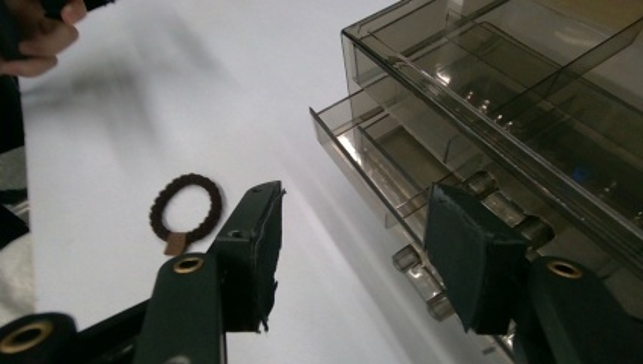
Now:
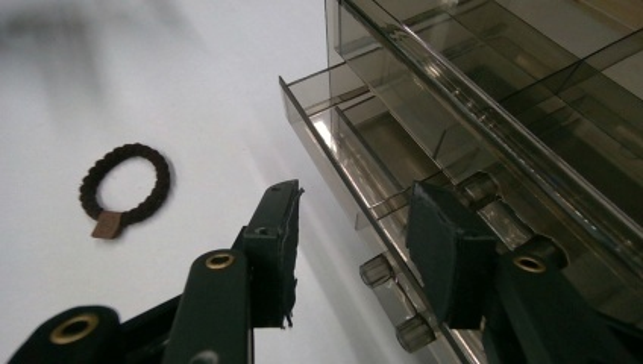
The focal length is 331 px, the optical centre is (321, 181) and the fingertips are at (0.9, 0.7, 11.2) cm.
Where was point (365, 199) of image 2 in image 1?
[391, 202]
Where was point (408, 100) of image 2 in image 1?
[417, 114]
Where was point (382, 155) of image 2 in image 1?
[402, 162]
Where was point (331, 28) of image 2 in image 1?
[348, 63]
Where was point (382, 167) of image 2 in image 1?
[403, 173]
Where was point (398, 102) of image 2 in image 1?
[409, 116]
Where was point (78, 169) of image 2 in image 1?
[145, 199]
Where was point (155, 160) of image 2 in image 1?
[207, 186]
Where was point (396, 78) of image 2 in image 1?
[405, 97]
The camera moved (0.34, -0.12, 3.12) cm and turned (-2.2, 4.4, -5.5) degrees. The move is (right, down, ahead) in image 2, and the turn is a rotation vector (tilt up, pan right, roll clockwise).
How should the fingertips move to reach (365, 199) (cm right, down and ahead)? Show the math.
In image 1: (391, 202)
Lens distortion: small
Without the rotation = (391, 202) rotated by (2.2, -4.4, 5.5) degrees = (363, 194)
Parallax in y = 194 − 199 = -5 px, too small to triangulate
Estimated depth ≈ 12.8 cm
Right of the camera = (x − centre x) × depth / focal length = (365 − 321) × 12.8 / 331 = 1.7 cm
Down from the camera = (y − centre y) × depth / focal length = (199 − 181) × 12.8 / 331 = 0.7 cm
Offset = (right, down, depth) − fingertips = (1.7, 0.7, 12.8) − (0.9, 0.7, 11.2) = (0.8, 0.0, 1.6) cm
Between the fingers? maybe
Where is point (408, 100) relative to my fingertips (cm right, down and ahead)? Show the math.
In image 1: (417, 114)
Lens distortion: small
Without the rotation = (417, 114) rotated by (2.2, -4.4, 5.5) degrees = (397, 110)
Parallax in x = 397 − 408 = -11 px
Pixels from centre = 397 − 321 = 76 px
Depth = (focal length × move right − pixels from centre × move ahead) / parallax = (331 × 0.34 − 76 × 3.12) / (-11) = (112.54 − 237.12) / (-11) = -124.58 / (-11) = 11.3 cm
Right of the camera = (x − centre x) × depth / focal length = (408 − 321) × 11.3 / 331 = 3.0 cm
Down from the camera = (y − centre y) × depth / focal length = (100 − 181) × 11.3 / 331 = -2.8 cm
Offset = (right, down, depth) − fingertips = (3.0, -2.8, 11.3) − (0.9, 0.7, 11.2) = (2.1, -3.5, 0.1) cm
Between the fingers? no
